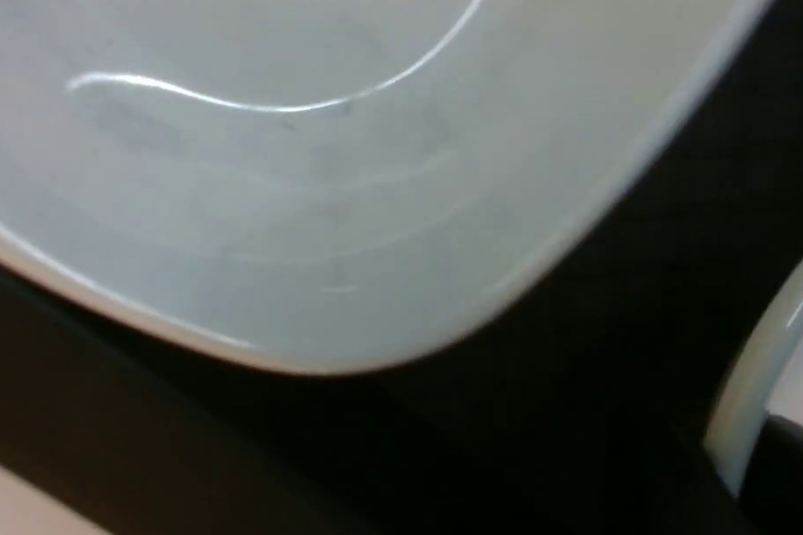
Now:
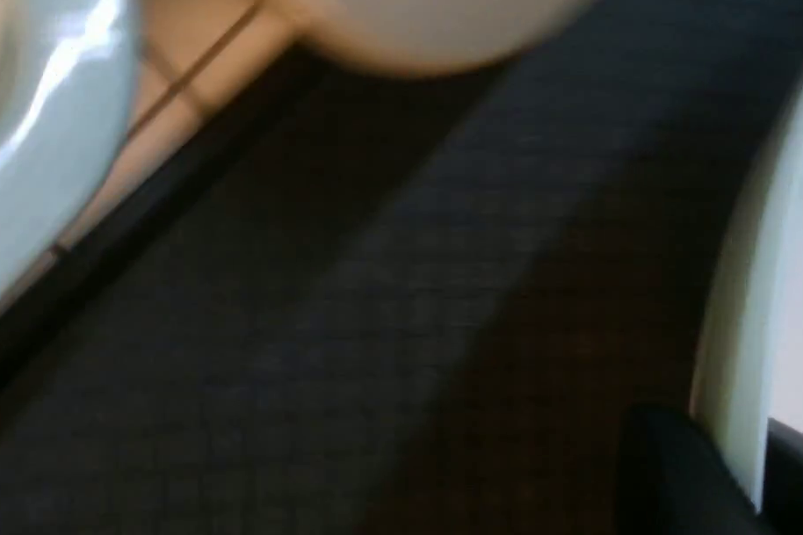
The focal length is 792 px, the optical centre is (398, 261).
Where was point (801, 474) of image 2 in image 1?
on the gripper
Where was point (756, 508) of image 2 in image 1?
on the gripper
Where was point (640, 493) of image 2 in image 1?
on the gripper
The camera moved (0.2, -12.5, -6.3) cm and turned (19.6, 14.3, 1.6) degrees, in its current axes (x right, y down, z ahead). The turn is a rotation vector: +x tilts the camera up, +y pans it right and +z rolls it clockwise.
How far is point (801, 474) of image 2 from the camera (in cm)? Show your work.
Match in image 1: it moves with the camera, so can't triangulate
Depth by eye ≈ 9.6 cm
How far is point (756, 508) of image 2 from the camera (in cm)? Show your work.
Match in image 1: it moves with the camera, so can't triangulate
Depth by eye ≈ 9.2 cm
